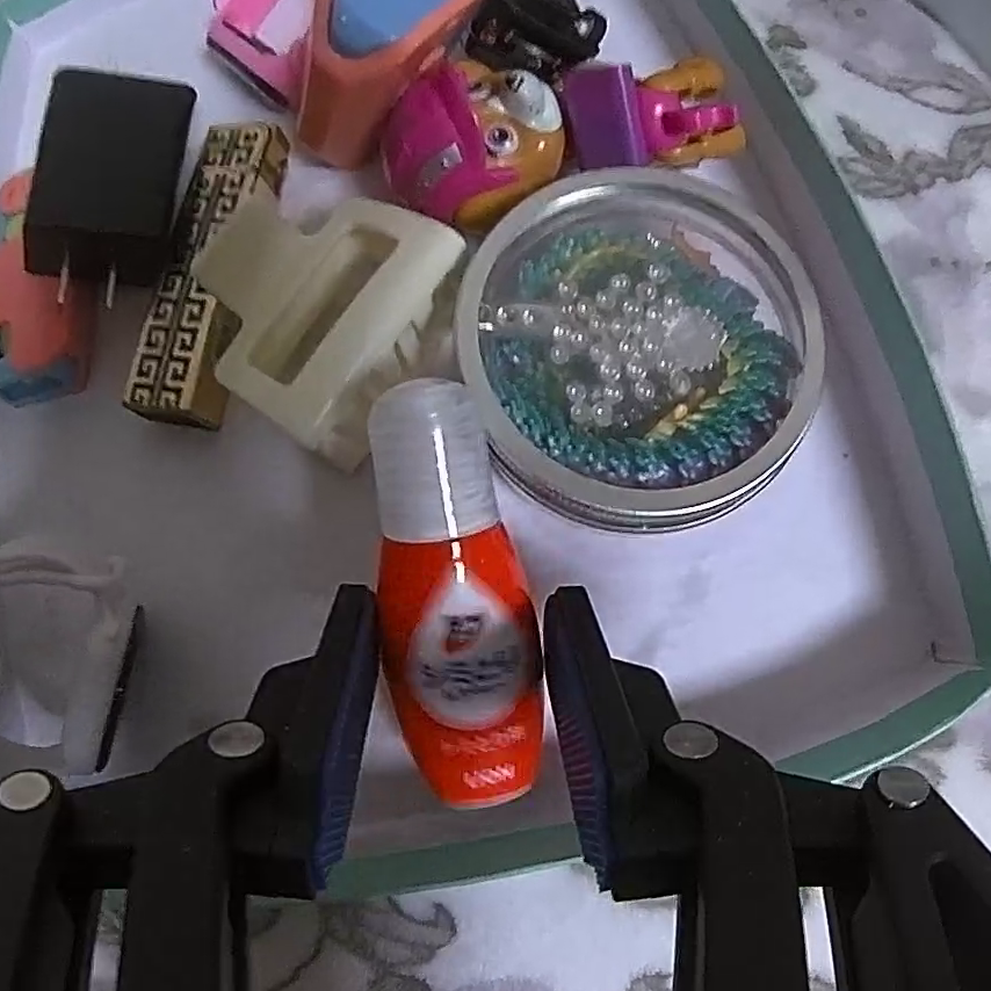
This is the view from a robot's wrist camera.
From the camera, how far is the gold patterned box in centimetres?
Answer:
15 cm
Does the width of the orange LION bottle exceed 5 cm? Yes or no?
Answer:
no
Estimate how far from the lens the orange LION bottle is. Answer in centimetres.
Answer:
11 cm
